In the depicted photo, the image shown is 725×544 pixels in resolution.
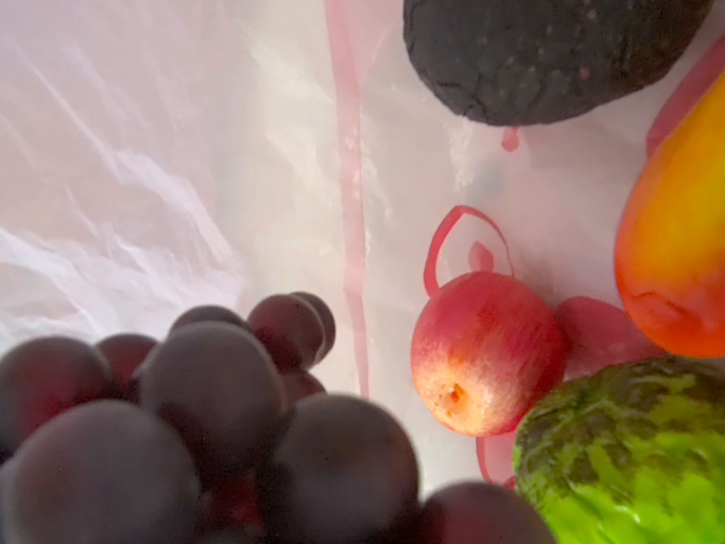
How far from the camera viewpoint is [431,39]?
0.611 ft

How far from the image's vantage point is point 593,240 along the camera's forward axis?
0.213 meters

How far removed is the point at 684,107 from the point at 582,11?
42 mm

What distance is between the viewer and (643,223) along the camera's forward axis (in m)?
0.154

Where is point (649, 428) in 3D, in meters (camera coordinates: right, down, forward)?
(0.080, 0.042, 0.162)

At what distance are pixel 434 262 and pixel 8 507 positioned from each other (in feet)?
0.850

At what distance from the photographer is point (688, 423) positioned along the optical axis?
160 mm

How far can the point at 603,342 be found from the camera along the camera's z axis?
221 millimetres

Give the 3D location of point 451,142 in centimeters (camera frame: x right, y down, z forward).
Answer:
(3.8, -5.0, 26.6)

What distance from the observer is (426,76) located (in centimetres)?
19.5

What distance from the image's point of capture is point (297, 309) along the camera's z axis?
12.1 cm

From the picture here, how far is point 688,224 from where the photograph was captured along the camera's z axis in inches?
5.69

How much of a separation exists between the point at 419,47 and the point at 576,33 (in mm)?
49

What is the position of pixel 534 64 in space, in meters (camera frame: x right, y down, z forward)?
(0.046, -0.051, 0.171)

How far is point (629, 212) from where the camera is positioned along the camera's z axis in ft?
0.527
